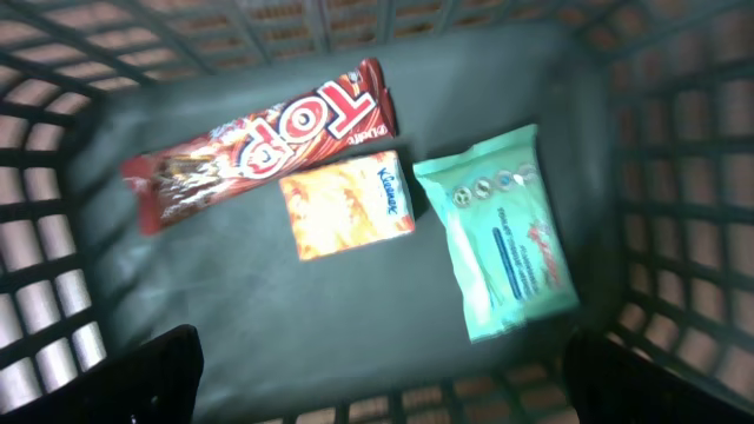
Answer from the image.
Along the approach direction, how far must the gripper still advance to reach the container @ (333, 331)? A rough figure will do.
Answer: Approximately 0.13 metres.
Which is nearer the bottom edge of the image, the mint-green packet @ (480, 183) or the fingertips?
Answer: The fingertips.
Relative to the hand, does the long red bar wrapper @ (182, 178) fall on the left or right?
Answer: Left.
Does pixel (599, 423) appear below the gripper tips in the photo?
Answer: Yes.
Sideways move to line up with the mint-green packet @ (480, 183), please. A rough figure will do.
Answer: Right by 0.06 metres.
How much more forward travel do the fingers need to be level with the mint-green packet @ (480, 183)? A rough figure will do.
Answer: Approximately 0.16 metres.
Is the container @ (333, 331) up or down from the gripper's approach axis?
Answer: Down.
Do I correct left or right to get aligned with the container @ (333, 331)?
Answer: Left.
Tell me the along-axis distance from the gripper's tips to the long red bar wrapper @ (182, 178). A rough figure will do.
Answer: Approximately 0.15 metres.
